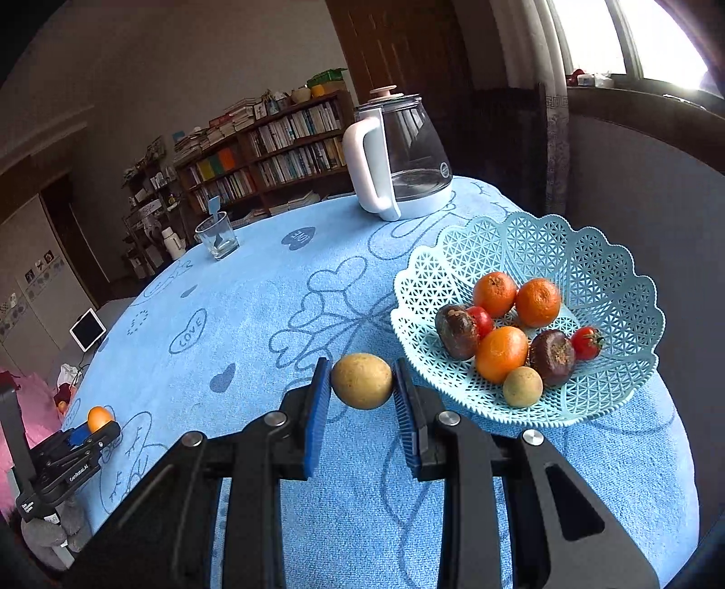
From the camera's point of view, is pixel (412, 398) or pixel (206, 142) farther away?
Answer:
Farther: pixel (206, 142)
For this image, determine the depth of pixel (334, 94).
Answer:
It's roughly 1408 millimetres from the lens.
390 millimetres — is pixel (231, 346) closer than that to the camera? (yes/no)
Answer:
Yes
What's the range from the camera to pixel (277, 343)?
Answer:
Its depth is about 271 millimetres.
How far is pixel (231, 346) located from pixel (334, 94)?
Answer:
Roughly 1731 millimetres.
